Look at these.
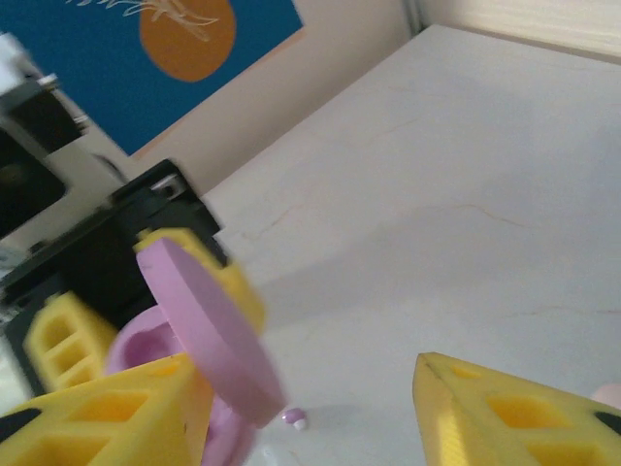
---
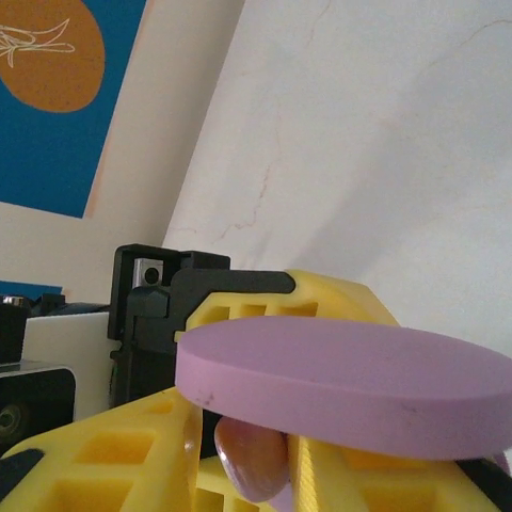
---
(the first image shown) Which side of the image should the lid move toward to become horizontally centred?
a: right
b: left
a: right

